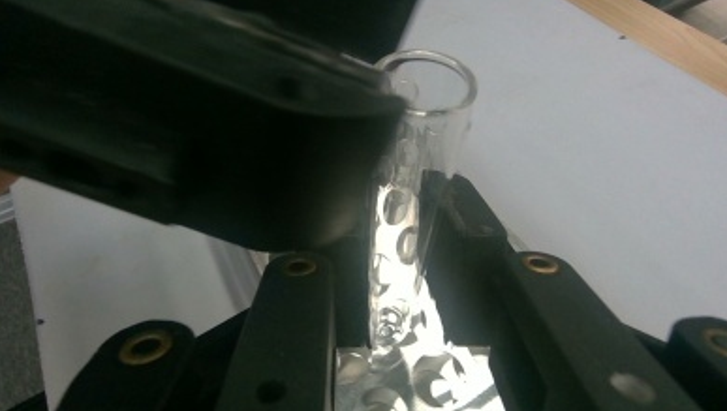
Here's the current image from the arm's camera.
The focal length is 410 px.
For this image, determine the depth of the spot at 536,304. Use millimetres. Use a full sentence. The distance from the camera to the spot at 536,304 is 64mm.
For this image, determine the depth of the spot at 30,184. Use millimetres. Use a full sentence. The distance from the camera to the spot at 30,184 is 281mm.
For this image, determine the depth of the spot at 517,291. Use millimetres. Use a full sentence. The distance from the camera to the spot at 517,291 is 69mm.
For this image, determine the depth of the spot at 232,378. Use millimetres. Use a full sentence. The distance from the camera to the spot at 232,378 is 51mm.
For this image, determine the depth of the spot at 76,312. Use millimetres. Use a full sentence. The distance from the camera to the spot at 76,312 is 229mm.
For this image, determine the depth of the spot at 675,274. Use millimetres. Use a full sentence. The distance from the camera to the spot at 675,274 is 234mm.
